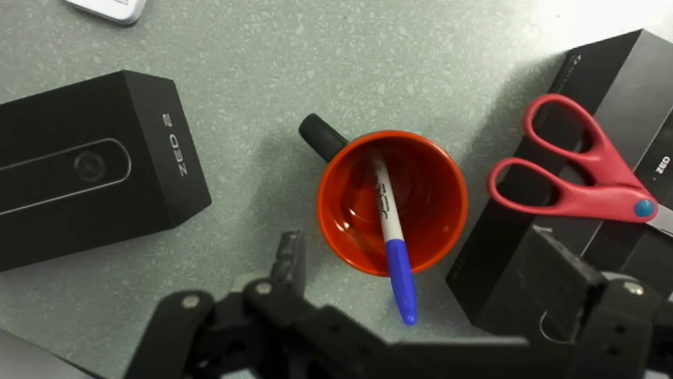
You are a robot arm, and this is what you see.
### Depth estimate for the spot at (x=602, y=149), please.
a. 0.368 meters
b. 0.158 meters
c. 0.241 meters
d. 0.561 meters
c

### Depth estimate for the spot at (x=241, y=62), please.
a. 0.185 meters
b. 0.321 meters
b

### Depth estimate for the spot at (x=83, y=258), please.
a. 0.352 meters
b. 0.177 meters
a

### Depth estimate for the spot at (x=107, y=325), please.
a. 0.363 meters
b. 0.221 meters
a

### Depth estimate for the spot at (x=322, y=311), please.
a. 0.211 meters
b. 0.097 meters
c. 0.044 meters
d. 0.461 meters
b

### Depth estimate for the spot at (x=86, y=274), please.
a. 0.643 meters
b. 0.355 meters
b

